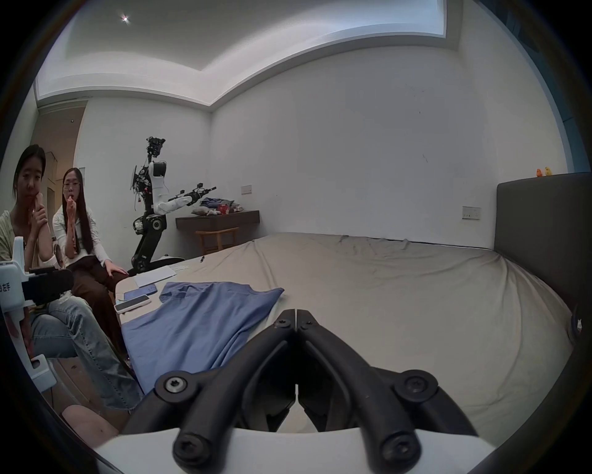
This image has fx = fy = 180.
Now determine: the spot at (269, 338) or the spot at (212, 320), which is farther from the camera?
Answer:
the spot at (212, 320)
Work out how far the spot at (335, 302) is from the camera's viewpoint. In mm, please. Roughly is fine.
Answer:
~510 millimeters
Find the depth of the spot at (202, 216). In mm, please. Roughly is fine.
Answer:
~1546 millimeters
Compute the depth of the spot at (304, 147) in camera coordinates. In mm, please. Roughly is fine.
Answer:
~1480 millimeters
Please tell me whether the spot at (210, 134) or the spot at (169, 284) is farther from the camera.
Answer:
the spot at (210, 134)
